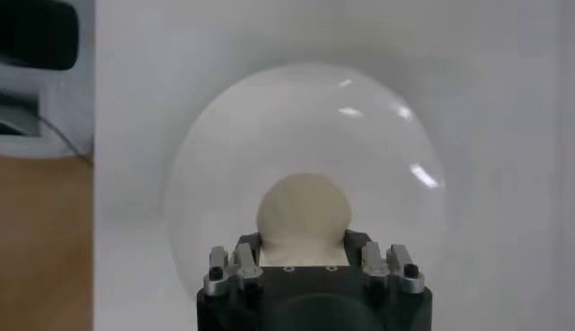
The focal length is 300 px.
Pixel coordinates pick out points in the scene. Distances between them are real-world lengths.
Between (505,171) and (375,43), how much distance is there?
0.816 feet

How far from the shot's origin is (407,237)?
36.3cm

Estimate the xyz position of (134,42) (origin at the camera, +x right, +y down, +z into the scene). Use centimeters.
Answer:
(-16.3, -13.1, 30.7)

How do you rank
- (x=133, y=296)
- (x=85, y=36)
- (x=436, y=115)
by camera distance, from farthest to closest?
(x=85, y=36), (x=436, y=115), (x=133, y=296)

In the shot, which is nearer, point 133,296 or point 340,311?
point 340,311

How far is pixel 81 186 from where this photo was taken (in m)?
1.01

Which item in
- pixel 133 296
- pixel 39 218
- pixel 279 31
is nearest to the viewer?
pixel 133 296

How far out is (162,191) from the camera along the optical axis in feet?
1.03

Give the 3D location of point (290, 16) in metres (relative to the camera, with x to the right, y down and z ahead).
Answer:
(0.000, -0.175, 0.341)

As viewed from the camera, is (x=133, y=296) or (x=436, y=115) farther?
(x=436, y=115)

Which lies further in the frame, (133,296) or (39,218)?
(39,218)

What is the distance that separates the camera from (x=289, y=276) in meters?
0.16

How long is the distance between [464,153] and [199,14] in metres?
0.36

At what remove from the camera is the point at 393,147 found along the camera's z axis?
13.93 inches

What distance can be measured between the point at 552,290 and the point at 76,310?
1291 mm

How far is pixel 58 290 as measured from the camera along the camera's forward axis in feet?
3.28

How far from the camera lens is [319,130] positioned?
341mm

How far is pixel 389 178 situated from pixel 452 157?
0.10 metres

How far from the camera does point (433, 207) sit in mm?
363

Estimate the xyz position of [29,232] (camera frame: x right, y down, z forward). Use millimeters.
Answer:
(-867, 210, 979)

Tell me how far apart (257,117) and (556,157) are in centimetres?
42.7

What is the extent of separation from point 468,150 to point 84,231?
1.15m

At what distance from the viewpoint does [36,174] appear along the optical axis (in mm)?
981
